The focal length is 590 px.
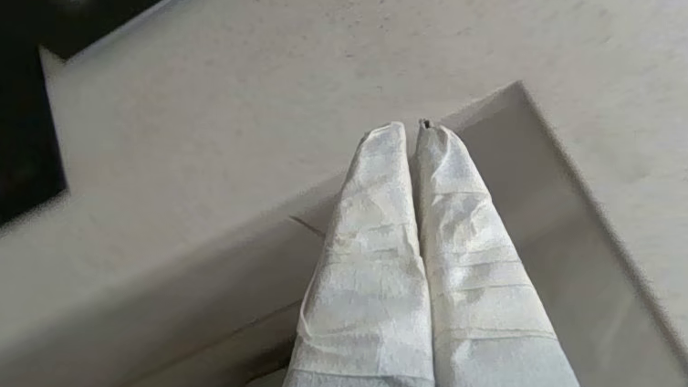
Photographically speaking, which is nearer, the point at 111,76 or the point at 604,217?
the point at 604,217

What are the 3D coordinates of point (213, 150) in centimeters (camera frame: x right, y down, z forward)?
(-11.3, -3.7, 50.2)

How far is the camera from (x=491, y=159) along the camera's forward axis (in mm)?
442

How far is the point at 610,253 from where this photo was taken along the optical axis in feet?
1.30

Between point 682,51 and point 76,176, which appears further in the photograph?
point 76,176

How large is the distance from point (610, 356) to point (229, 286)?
30.5 centimetres

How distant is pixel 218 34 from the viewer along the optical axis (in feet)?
1.74

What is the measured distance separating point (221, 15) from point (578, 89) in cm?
31.8

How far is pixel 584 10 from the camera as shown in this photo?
433 mm

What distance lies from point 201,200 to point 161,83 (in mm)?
125

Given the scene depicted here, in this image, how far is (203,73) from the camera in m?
0.53

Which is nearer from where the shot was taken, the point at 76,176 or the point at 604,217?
the point at 604,217

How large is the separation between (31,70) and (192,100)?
0.658 ft

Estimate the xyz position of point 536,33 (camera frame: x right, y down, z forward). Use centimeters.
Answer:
(14.5, -12.2, 43.9)

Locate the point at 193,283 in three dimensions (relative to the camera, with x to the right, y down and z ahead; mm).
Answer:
(-127, 75, 495)

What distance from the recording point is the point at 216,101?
0.51 m

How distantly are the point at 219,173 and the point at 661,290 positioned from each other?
1.119 feet

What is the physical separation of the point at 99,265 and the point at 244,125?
0.576ft

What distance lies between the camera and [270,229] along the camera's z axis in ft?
1.53

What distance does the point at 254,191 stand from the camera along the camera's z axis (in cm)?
47.9

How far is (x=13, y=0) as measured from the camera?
1.460ft
